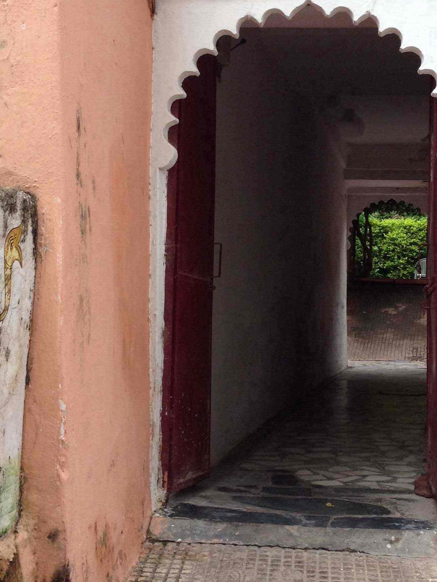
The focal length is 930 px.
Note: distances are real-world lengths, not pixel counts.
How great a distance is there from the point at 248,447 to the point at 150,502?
6.42 feet

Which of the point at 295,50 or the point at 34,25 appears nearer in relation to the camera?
the point at 34,25

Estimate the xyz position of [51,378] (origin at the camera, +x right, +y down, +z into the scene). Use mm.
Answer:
(-578, 304, 3322)

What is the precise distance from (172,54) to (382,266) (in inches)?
662

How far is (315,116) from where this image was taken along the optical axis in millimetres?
9290

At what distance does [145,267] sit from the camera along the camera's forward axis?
4.44m

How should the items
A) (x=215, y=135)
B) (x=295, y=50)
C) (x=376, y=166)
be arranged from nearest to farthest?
(x=215, y=135), (x=295, y=50), (x=376, y=166)

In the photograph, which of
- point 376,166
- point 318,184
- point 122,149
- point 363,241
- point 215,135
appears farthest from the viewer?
point 363,241

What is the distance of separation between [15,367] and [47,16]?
4.01 ft

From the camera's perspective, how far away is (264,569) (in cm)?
399

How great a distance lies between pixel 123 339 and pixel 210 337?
4.20 ft

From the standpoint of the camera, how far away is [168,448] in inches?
181

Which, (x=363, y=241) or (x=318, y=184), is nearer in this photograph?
(x=318, y=184)

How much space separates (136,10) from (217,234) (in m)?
2.01

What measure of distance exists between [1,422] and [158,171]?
174 centimetres

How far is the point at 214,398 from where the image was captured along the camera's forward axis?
588 centimetres

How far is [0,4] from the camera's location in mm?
3305

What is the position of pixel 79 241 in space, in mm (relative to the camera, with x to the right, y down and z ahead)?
(-510, -185, 3484)

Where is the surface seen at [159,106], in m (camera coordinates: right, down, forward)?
(-0.28, -0.89, 4.46)

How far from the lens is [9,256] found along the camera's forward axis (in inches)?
122

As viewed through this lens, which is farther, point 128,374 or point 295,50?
point 295,50

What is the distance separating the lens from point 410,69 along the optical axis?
7380mm

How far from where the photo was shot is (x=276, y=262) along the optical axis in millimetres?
7855
